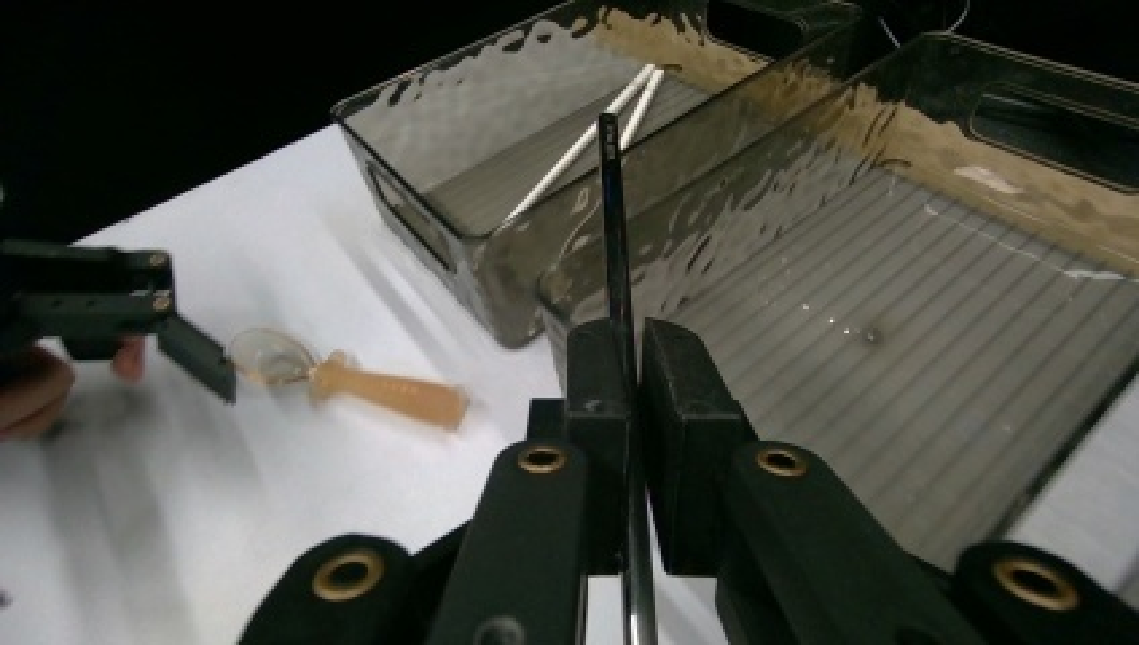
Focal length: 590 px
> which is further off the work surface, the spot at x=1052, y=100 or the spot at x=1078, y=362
The spot at x=1052, y=100
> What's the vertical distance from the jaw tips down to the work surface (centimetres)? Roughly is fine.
Roughly 14 centimeters
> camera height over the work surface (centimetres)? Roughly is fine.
Roughly 23 centimeters
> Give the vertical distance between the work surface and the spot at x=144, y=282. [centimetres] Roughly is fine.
Roughly 7 centimeters
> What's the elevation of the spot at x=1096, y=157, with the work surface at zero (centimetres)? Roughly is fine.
Roughly 4 centimeters
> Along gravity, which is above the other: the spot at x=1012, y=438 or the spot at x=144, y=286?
The spot at x=144, y=286
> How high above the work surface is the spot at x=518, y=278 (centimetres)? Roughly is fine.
Roughly 5 centimeters
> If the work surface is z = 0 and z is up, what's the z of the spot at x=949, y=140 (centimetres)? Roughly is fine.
Roughly 2 centimeters
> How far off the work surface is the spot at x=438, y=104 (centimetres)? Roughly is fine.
Roughly 5 centimeters
